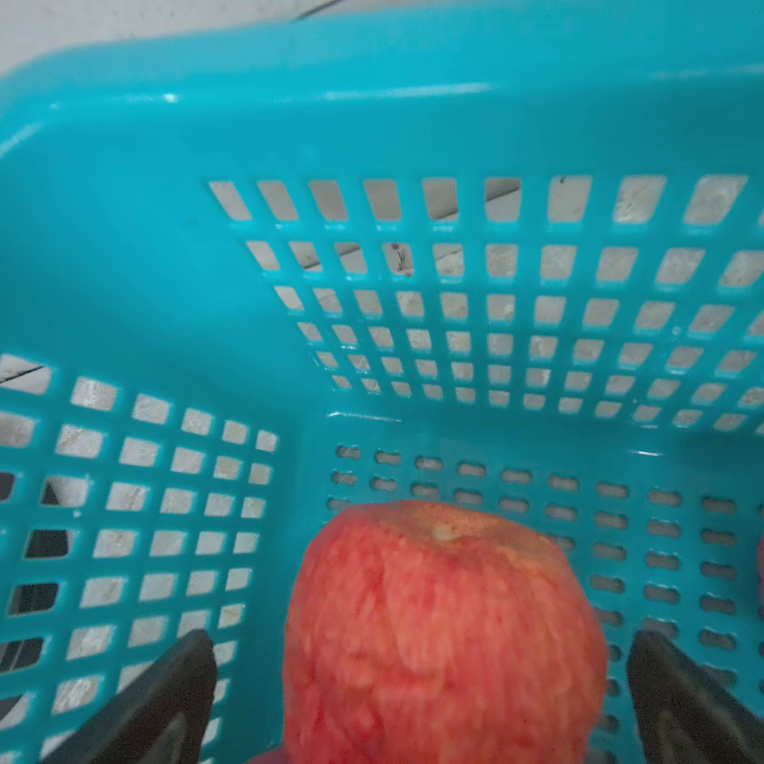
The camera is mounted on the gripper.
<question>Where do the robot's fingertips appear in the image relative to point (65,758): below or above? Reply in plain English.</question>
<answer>In the image, the robot's fingertips are above point (65,758).</answer>
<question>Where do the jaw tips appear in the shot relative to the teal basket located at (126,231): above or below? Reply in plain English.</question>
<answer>The jaw tips appear below the teal basket located at (126,231) in the shot.</answer>
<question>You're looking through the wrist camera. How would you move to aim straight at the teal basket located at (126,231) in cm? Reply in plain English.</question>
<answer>You point straight at the teal basket after moving 6.4cm left and 7.7cm up.</answer>
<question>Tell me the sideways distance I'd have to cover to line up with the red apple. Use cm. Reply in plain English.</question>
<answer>With respect to the gripper tips, the lateral displacement of the red apple is 0.3cm right.</answer>
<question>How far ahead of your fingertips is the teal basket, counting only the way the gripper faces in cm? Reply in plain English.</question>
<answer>Along the tool axis, the teal basket sits beyond the tool tip by 3.3cm.</answer>
